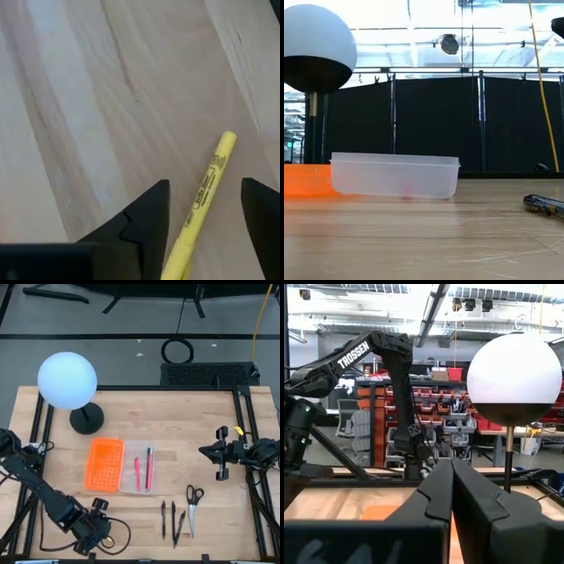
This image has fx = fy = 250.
What is the depth value of the yellow pen at (207, 187)? The distance from the camera to the yellow pen at (207, 187) is 14.5 centimeters.
What is the depth value of the surface at (149, 32)? The distance from the camera to the surface at (149, 32) is 17.3 centimeters.
What is the depth value of the surface at (250, 202)? The distance from the camera to the surface at (250, 202) is 8.9 centimeters.
What is the depth value of the surface at (22, 162)? The distance from the camera to the surface at (22, 162) is 17.4 centimeters.
What is the depth value of the surface at (163, 119)? The distance from the camera to the surface at (163, 119) is 16.4 centimeters.
What is the depth value of the surface at (71, 232)? The distance from the camera to the surface at (71, 232) is 16.4 centimeters.
Distance, the surface at (163, 119) to the yellow pen at (207, 187)? The distance separating the surface at (163, 119) and the yellow pen at (207, 187) is roughly 5.1 centimeters.
